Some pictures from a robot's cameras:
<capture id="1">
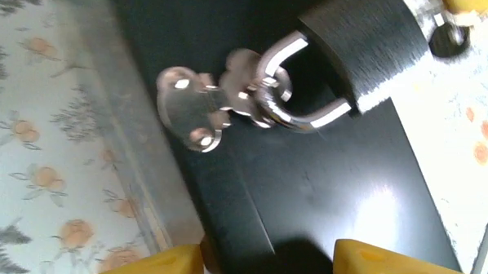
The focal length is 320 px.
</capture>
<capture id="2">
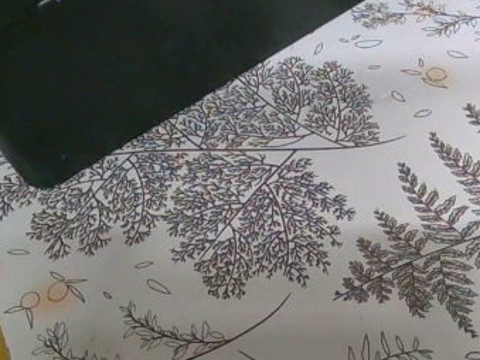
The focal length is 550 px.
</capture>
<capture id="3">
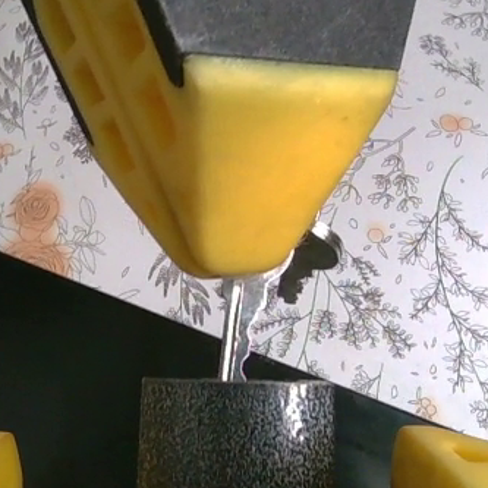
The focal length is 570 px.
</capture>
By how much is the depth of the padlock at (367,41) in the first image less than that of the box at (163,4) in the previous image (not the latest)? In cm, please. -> 10.0 cm
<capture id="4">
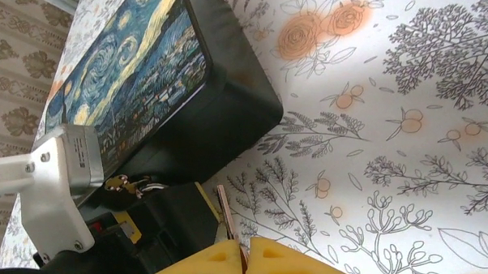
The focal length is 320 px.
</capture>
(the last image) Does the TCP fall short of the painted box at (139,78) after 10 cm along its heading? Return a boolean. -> True
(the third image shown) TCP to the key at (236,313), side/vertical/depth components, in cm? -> Right by 0.5 cm, up by 1.9 cm and forward by 1.4 cm
